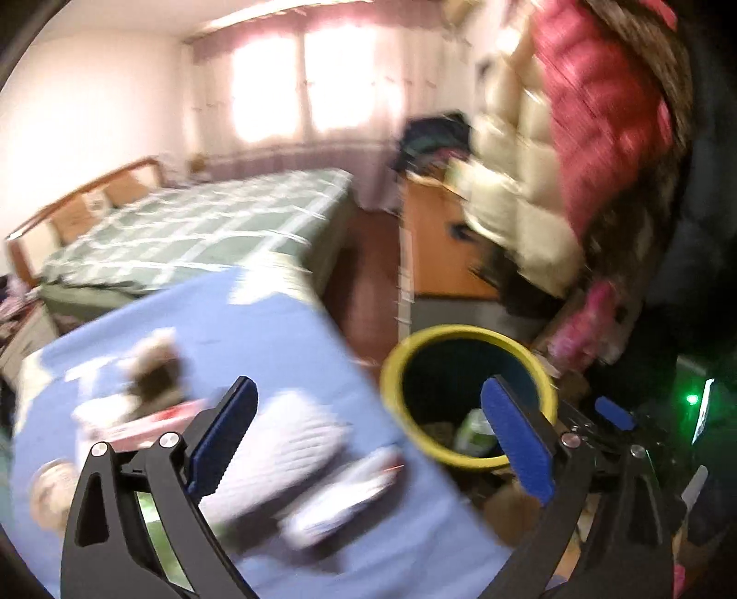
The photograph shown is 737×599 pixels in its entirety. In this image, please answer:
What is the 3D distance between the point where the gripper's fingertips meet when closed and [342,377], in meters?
0.185

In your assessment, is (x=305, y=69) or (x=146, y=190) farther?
(x=305, y=69)

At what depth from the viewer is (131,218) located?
1.616 meters

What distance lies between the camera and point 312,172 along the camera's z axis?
2.148 meters

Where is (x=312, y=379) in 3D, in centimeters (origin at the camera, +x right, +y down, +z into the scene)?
(-6.0, 8.4, 30.5)

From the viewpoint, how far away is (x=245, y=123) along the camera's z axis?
2.560 m

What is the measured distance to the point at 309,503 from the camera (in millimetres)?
190

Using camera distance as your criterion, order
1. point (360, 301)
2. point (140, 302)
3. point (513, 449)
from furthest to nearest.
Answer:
point (360, 301) → point (140, 302) → point (513, 449)

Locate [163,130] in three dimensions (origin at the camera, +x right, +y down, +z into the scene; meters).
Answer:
(-2.346, -2.003, 2.180)

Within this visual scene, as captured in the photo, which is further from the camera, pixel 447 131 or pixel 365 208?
pixel 365 208

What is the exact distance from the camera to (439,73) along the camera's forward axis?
217.8 cm

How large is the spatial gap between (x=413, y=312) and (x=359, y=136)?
8.405 feet

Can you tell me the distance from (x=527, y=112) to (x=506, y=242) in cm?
22.4

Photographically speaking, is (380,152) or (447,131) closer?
(447,131)

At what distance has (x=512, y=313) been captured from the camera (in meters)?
0.545

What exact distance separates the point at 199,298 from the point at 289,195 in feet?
4.424

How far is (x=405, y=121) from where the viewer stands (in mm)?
2499

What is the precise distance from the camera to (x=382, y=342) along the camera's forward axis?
1563mm

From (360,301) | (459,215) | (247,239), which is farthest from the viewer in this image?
(360,301)

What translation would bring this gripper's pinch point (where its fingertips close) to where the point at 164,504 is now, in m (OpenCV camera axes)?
(-0.045, 0.010, -0.092)

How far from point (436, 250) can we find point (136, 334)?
0.898 metres

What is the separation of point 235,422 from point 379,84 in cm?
315.8

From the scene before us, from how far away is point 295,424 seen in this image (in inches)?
9.25

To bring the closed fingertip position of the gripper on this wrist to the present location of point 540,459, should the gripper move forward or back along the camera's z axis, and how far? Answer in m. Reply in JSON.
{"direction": "back", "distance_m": 0.070}

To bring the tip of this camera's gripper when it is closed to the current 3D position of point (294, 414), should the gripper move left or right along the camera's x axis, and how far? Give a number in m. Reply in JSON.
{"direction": "left", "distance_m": 0.067}

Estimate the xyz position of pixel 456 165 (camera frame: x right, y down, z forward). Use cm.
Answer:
(54.5, -83.5, 151.2)

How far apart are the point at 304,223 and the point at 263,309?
2.894 feet
